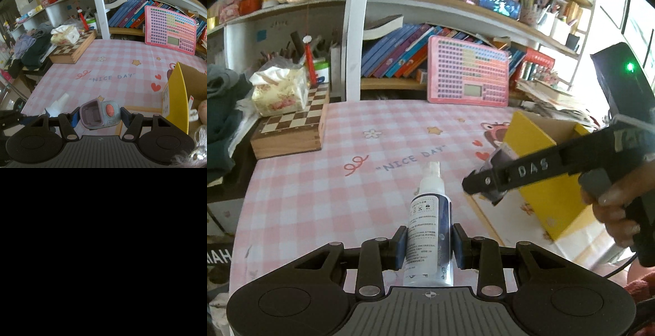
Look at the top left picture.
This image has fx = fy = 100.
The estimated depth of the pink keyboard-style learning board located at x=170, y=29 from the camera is 32 centimeters.
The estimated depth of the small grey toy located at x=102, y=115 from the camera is 11 centimeters.
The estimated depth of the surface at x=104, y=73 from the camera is 34 centimeters.
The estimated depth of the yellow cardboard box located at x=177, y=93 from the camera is 15 centimeters.
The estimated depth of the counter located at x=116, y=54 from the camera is 40 centimeters.
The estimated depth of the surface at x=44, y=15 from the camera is 70 centimeters.
